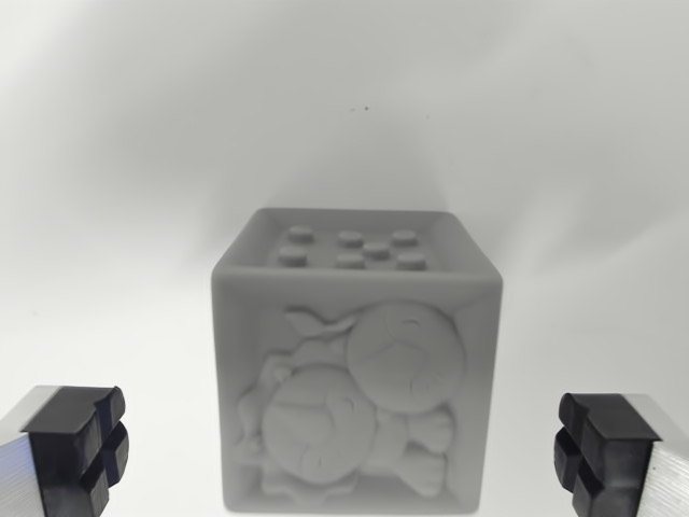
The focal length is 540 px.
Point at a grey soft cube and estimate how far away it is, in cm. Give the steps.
Pixel: (355, 317)
Edge pixels: (217, 358), (494, 364)
Apparent size = √((494 − 217)² + (364 − 358)²) = 277 px
Real size ≈ 5.4 cm
Depth = focal length × real size ÷ apparent size = 540 × 5.4 ÷ 277 = 10.5 cm
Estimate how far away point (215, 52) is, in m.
0.134
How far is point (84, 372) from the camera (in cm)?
16.2
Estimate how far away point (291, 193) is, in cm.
14.5
